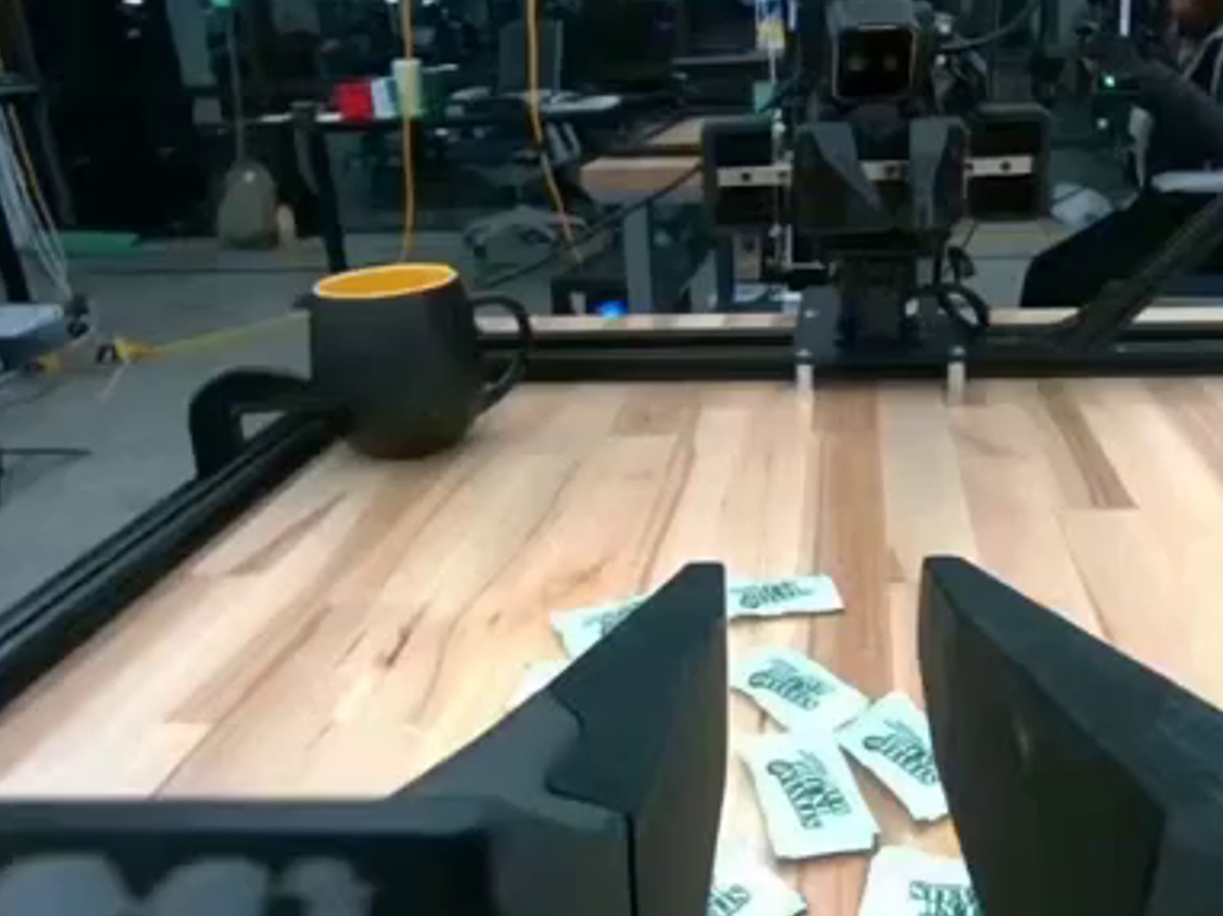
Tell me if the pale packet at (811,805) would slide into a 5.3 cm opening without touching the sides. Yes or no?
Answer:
yes
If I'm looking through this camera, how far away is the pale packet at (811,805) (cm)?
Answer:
34.3 cm
